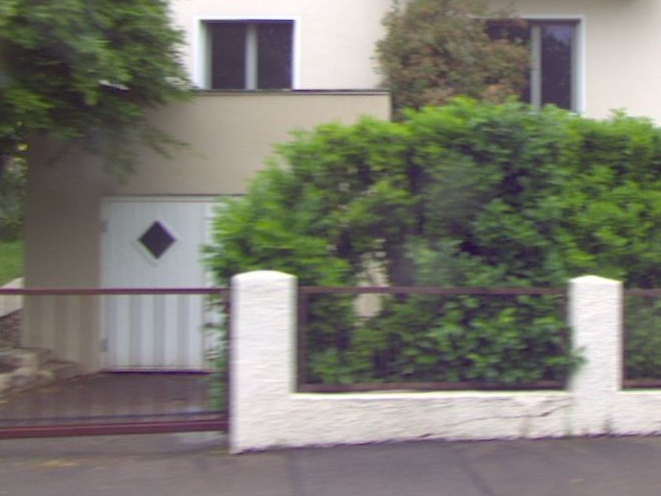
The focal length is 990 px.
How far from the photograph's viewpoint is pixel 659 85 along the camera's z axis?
1340 cm

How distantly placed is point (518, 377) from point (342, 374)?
1.28 meters

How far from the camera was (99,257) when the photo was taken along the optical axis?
1241cm

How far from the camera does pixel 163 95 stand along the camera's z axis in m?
10.5

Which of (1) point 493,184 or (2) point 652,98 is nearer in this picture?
(1) point 493,184

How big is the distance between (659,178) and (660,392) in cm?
168

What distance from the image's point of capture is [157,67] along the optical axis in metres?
10.5

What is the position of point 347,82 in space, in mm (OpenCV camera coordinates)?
(228, -1916, 11910)

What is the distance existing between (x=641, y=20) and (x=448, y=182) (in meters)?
7.41

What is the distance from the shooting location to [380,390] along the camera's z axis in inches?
269

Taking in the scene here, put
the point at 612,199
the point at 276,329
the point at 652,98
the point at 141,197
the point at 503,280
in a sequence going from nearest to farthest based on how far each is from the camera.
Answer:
the point at 276,329 < the point at 503,280 < the point at 612,199 < the point at 141,197 < the point at 652,98

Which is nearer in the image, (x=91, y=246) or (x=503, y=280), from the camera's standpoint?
(x=503, y=280)

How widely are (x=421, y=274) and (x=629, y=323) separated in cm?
169

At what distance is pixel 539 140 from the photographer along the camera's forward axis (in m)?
7.43

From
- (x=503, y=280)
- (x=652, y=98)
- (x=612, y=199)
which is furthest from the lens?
(x=652, y=98)

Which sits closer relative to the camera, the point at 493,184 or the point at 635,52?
the point at 493,184

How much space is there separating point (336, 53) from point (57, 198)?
166 inches

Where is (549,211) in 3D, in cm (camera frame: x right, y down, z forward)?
(168, -26, 741)

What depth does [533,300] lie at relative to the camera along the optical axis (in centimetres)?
713

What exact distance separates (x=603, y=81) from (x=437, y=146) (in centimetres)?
692

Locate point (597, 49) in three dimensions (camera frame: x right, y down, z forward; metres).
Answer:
(3.77, -2.70, 13.51)

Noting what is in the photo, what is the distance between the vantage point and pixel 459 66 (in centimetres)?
1278

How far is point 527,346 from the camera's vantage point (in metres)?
7.17
